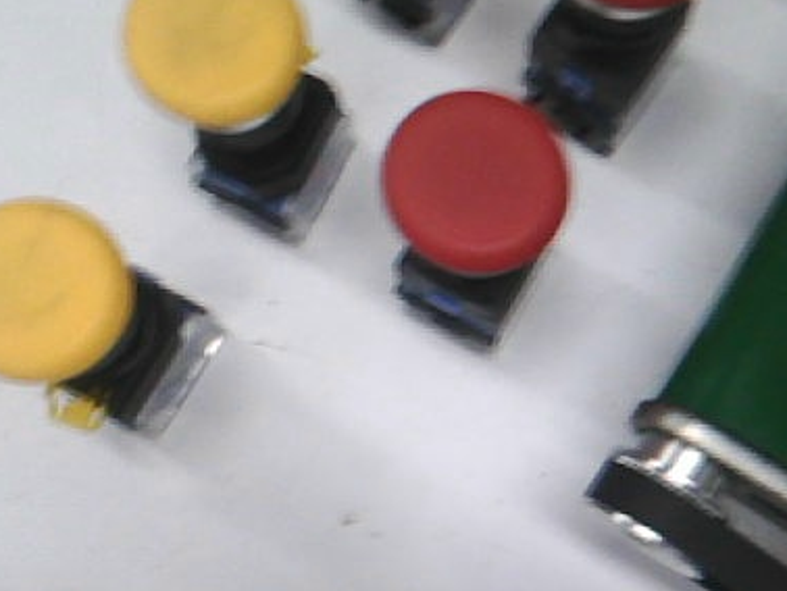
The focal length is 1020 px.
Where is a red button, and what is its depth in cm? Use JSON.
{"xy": [475, 175], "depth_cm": 20.2}
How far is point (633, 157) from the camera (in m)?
0.278
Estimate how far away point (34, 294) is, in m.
0.199
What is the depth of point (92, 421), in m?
0.237
